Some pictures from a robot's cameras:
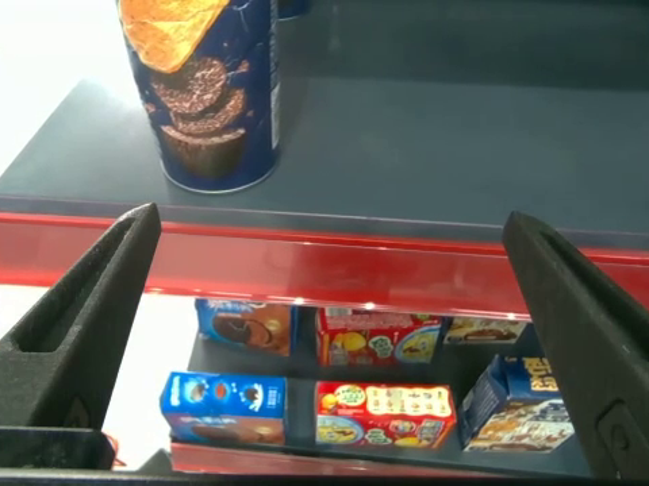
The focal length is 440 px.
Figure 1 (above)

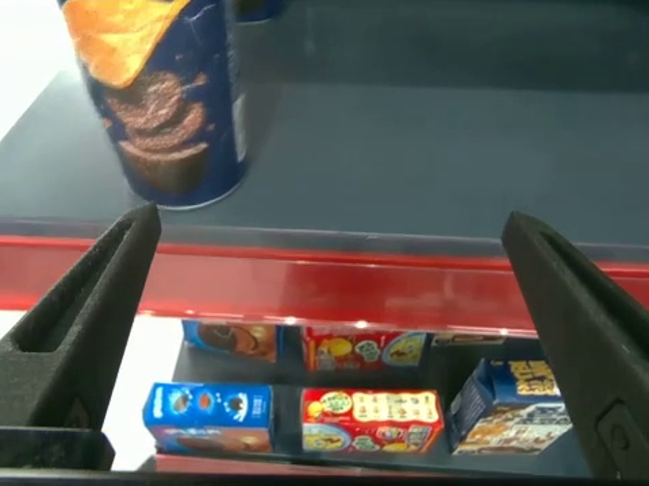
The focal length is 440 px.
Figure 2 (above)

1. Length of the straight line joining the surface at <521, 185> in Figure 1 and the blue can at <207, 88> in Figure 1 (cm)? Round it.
16 centimetres
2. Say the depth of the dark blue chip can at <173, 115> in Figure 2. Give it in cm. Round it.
18 centimetres
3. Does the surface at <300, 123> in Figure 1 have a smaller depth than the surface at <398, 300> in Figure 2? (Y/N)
N
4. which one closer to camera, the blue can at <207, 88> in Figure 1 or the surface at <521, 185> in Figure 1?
the blue can at <207, 88> in Figure 1
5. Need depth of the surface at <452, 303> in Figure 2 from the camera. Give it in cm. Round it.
21 centimetres
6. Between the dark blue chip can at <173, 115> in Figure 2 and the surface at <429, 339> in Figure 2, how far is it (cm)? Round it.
50 centimetres
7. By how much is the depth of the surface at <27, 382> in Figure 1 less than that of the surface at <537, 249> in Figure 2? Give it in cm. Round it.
4 centimetres
